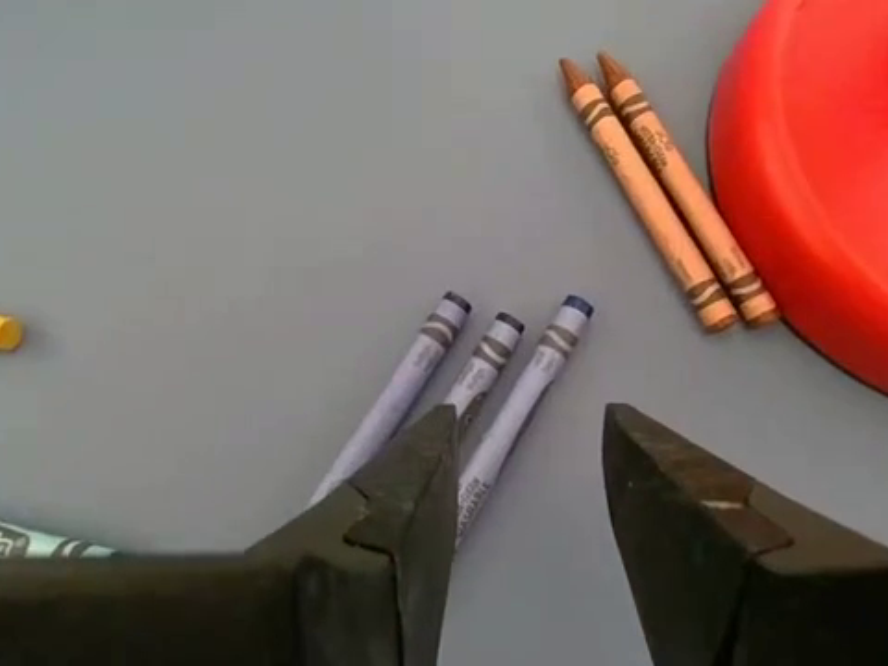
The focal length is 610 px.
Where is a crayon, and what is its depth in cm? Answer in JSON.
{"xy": [750, 296], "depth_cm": 15.9}
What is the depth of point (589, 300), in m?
0.165
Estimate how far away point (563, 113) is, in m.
0.180
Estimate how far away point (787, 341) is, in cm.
16.3
